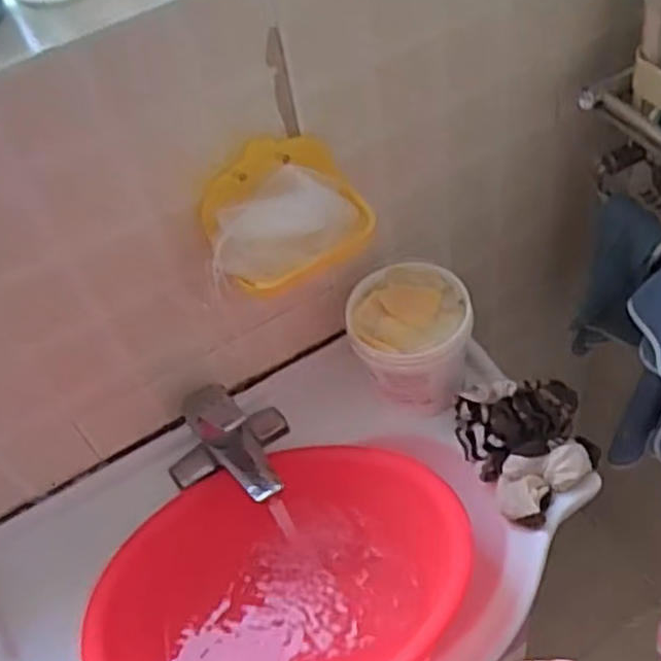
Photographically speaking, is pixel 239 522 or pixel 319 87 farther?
pixel 239 522

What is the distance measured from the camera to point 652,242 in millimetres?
838

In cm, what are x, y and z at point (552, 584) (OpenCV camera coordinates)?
(39.2, 44.6, 130.7)

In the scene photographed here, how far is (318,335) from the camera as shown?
88.9 cm

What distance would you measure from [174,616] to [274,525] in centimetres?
13.7

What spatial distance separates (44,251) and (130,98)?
0.449 ft

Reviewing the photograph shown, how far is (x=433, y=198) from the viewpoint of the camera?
2.814 ft

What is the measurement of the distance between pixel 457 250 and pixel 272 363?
250 millimetres

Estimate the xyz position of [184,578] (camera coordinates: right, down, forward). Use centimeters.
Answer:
(-14.0, 24.0, 74.6)

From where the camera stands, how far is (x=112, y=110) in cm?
63.6

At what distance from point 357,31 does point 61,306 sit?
33.5cm

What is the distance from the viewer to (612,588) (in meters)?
1.271

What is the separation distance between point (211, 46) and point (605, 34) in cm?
41.7

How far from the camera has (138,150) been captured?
2.185ft

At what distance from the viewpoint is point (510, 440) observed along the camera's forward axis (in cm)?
75.5

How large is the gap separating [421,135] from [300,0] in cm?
17.9

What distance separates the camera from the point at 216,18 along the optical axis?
638mm

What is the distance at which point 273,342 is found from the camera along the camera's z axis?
867 millimetres

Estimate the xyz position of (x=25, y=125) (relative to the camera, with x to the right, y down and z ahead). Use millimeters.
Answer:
(-207, -134, 607)
